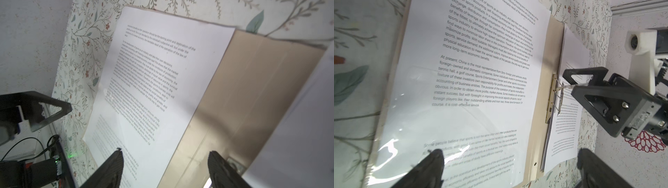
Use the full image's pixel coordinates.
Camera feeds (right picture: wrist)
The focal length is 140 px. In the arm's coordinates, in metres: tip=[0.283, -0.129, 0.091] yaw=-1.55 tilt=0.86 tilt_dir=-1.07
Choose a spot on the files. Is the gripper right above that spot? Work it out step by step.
Files: at (475, 54)
Where the gripper would land: (452, 118)
Error right in the picture ~ 0.030 m
Error up in the picture ~ 0.065 m
Picture right, in the arm's axes = (cos(yaw), sin(yaw)) = (cos(-1.55), sin(-1.55)) = (0.021, -1.000)
Picture up, in the arm's axes = (-sin(yaw), cos(yaw)) = (1.000, 0.021)
Move = error right * picture right + error up * picture up = 0.030 * (0.021, -1.000) + 0.065 * (1.000, 0.021) = (0.066, -0.029) m
Target = tip + move = (0.283, -0.129) + (0.066, -0.029) = (0.349, -0.158) m
Length of the move = sqrt(0.066**2 + (-0.029)**2) = 0.072 m
Lined up (within 0.02 m)? 0.072 >= 0.02, so no
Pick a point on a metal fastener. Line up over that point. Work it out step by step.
Metal fastener: at (554, 99)
Where the gripper would land: (452, 118)
Error right in the picture ~ 0.221 m
Error up in the picture ~ -0.022 m (as if seen from straight overhead; perspective puts the point's pixel above the landing spot)
Picture right, in the arm's axes = (cos(yaw), sin(yaw)) = (cos(-1.55), sin(-1.55)) = (0.021, -1.000)
Picture up, in the arm's axes = (-sin(yaw), cos(yaw)) = (1.000, 0.021)
Move = error right * picture right + error up * picture up = 0.221 * (0.021, -1.000) + (-0.022) * (1.000, 0.021) = (-0.017, -0.221) m
Target = tip + move = (0.283, -0.129) + (-0.017, -0.221) = (0.266, -0.350) m
Length of the move = sqrt((-0.017)**2 + (-0.221)**2) = 0.222 m
Lined up before moving (within 0.02 m)? 0.222 >= 0.02, so no
